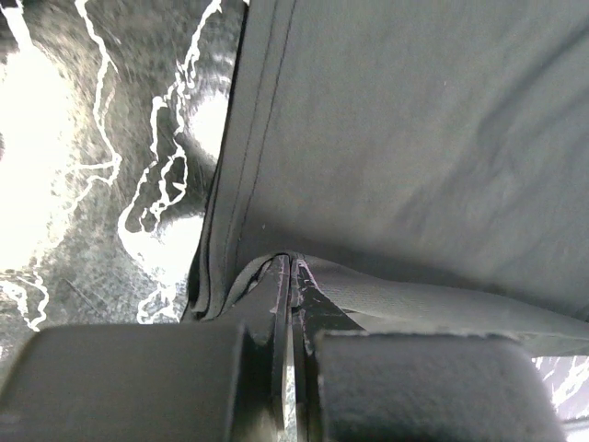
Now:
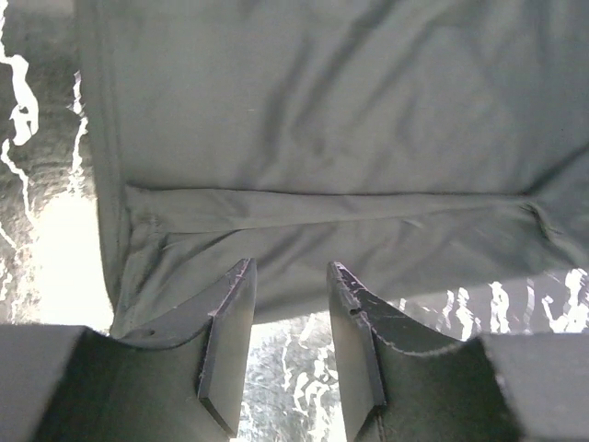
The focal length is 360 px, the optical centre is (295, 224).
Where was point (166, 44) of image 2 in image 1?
out of view
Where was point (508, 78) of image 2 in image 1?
out of view
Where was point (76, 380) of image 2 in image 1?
on the gripper
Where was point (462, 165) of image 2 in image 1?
out of view
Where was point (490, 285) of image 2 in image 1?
hidden
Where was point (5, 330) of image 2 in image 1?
on the gripper
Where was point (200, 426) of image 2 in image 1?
on the gripper
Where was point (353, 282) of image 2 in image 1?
on the gripper
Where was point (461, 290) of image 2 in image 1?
hidden
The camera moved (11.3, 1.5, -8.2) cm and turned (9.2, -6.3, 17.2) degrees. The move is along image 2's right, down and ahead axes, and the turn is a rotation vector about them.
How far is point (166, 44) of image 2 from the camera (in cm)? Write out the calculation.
Same point in image 1: out of view, so can't triangulate
Depth: about 24.8 cm
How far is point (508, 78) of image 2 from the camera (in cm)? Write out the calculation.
Same point in image 1: out of view, so can't triangulate
Depth: about 36.0 cm
